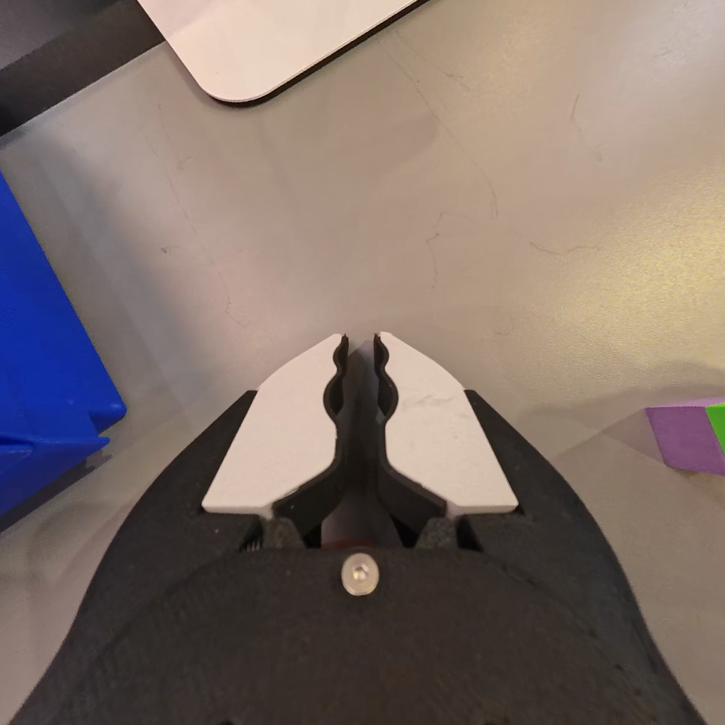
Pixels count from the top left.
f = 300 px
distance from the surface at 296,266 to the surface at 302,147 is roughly 7.1 centimetres
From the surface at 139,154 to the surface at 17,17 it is 14.5 centimetres.
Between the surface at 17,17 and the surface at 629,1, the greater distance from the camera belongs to the surface at 17,17.
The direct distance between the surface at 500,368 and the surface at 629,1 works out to 22.4 centimetres.
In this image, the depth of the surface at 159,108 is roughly 17.8 centimetres.
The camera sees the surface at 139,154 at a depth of 17.4 centimetres.
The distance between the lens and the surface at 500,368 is 14.1 centimetres.
